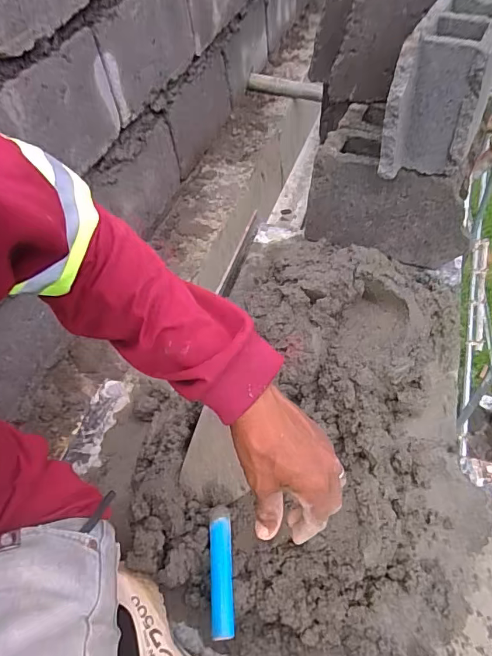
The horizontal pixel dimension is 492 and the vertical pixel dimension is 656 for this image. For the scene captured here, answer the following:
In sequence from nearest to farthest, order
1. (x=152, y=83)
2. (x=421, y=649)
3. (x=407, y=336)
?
(x=421, y=649)
(x=407, y=336)
(x=152, y=83)

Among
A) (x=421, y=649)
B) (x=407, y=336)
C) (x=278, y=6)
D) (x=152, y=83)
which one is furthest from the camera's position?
(x=278, y=6)

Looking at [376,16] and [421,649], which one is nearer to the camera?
[421,649]

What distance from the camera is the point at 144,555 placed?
543 mm

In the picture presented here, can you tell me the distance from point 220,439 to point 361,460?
21.0cm

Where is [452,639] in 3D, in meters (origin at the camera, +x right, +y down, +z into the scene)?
(0.262, 0.395, 0.500)

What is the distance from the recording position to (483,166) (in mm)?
1666

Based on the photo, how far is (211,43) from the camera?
1485 mm

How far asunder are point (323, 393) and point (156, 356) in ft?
1.23

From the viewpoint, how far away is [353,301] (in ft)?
2.59

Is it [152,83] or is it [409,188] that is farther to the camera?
[152,83]

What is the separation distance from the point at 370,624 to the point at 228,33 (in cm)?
171.6

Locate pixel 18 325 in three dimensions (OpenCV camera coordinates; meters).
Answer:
(-0.415, 0.003, 0.859)

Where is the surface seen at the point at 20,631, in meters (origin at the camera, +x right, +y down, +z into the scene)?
(-0.142, 0.192, 0.268)

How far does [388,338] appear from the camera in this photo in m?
0.73

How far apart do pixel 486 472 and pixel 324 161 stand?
65.0cm

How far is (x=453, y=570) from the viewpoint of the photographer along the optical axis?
1.827ft

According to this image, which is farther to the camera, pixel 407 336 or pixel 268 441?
pixel 407 336

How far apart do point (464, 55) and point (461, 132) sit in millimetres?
108

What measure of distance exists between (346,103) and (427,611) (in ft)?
3.42

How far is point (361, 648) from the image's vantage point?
0.49m

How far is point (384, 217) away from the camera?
94.5cm

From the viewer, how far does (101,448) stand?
718 millimetres
